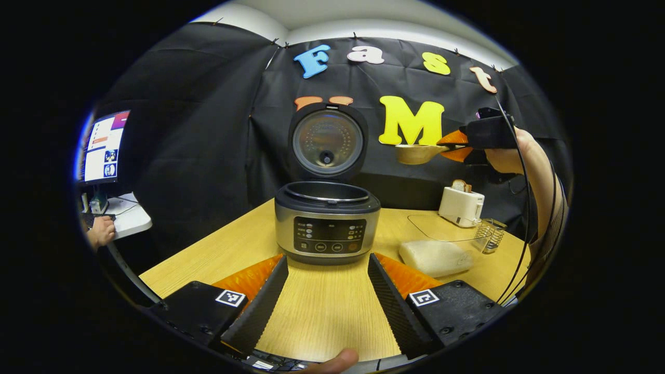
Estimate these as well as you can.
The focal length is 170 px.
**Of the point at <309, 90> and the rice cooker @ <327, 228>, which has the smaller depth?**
rice cooker @ <327, 228>

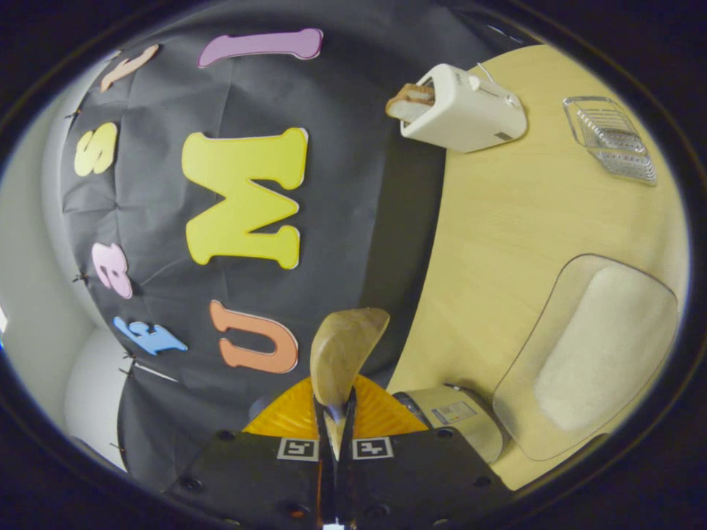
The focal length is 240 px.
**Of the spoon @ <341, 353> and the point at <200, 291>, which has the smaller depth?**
spoon @ <341, 353>

